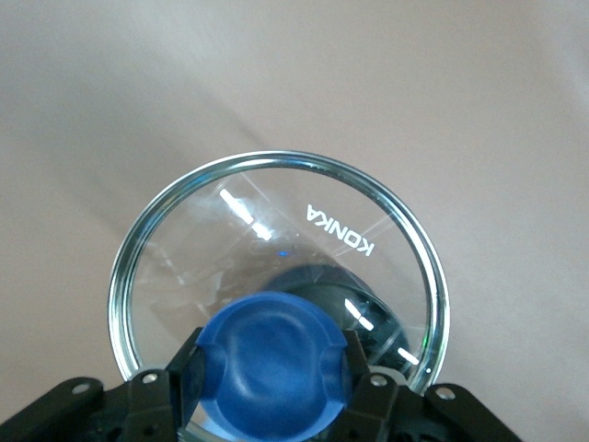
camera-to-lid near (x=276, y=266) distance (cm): 39
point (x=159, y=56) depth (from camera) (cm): 37
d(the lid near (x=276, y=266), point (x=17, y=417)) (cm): 30
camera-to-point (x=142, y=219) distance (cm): 19
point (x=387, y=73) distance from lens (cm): 37
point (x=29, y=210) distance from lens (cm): 39
